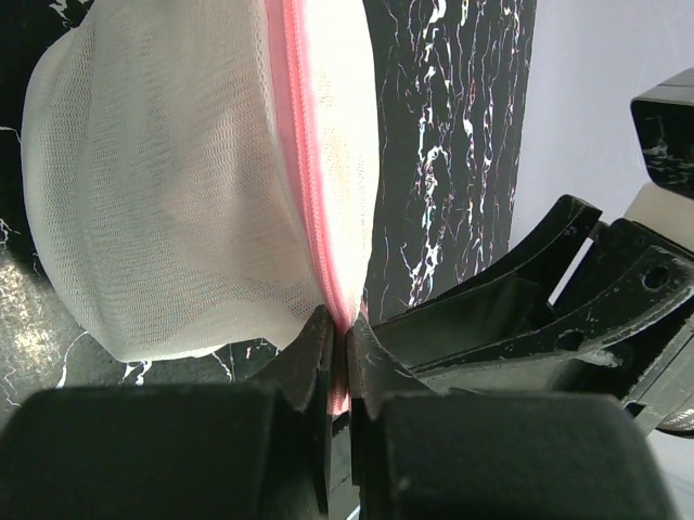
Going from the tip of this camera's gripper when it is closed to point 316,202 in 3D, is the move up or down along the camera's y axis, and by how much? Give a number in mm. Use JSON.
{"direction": "up", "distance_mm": 36}

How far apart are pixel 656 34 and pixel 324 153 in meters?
0.634

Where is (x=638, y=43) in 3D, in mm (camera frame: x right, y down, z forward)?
(376, -286, 543)

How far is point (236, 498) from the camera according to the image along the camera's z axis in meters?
0.029

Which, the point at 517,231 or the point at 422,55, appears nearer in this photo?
the point at 422,55

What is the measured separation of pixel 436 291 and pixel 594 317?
1.208 ft

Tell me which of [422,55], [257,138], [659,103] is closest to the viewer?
[257,138]

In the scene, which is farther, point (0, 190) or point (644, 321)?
point (0, 190)

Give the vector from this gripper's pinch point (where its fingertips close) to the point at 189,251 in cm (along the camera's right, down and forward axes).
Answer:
(-5.8, -2.4, 0.8)

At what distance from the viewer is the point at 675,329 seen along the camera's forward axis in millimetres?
132

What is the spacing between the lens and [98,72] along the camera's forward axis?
166 millimetres

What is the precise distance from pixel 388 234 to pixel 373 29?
0.571 feet

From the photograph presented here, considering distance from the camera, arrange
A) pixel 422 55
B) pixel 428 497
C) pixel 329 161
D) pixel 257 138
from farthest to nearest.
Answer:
1. pixel 422 55
2. pixel 257 138
3. pixel 329 161
4. pixel 428 497

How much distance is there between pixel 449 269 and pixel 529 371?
1.246ft

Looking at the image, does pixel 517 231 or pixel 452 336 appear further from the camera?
pixel 517 231

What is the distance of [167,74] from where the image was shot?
146 millimetres

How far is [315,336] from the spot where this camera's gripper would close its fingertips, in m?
0.038

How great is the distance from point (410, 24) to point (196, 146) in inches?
11.54

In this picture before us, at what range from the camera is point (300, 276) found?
14.1 centimetres

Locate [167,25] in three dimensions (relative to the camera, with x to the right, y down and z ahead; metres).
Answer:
(-0.062, -0.081, 0.142)

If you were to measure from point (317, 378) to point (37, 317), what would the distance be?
180mm

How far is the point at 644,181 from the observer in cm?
58.1

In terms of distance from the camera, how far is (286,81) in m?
0.107

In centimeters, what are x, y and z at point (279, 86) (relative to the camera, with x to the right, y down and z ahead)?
(-1.8, -4.6, 10.9)

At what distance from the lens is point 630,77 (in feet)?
1.829

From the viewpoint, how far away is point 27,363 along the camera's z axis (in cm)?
19.7

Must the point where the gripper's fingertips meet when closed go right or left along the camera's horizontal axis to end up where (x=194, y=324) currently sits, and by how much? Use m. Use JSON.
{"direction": "left", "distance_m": 0.058}
